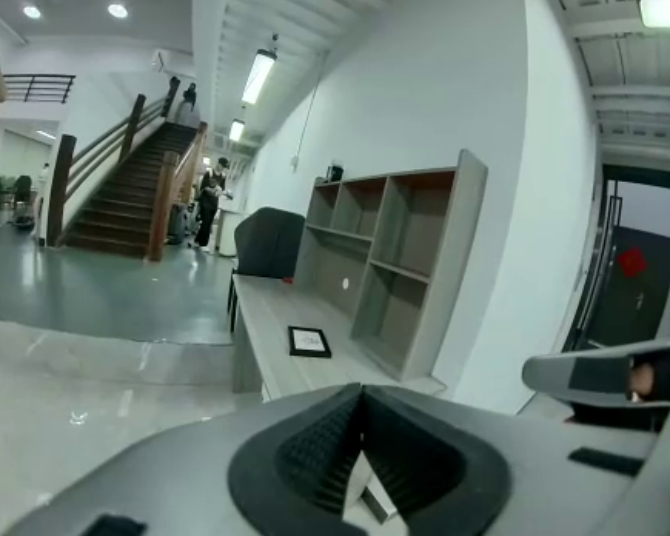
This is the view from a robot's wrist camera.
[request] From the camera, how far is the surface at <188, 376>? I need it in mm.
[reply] I'd say 1221 mm.
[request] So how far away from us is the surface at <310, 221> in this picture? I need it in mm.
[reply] Close to 1243 mm.
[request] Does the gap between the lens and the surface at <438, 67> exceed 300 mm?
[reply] Yes
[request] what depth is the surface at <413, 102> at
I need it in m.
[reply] It's roughly 0.791 m from the lens.
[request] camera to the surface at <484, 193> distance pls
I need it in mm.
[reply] About 534 mm from the camera.
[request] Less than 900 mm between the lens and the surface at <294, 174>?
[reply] No
